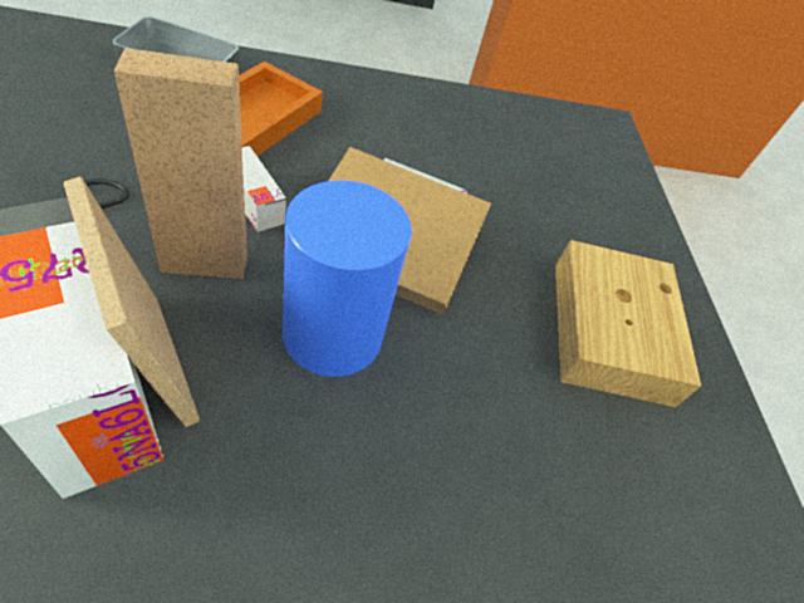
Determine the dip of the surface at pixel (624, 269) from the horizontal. 0 degrees
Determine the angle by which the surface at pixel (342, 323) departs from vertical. 0 degrees
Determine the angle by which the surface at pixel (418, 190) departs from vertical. 79 degrees
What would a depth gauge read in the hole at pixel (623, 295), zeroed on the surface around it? 5 mm
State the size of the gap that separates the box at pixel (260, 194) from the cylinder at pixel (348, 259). 60 mm
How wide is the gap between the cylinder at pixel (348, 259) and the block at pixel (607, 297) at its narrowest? 105 mm
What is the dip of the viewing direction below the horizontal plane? 51 degrees
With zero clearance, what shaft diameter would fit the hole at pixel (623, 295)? 11 mm
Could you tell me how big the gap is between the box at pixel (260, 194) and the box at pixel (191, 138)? 22 mm
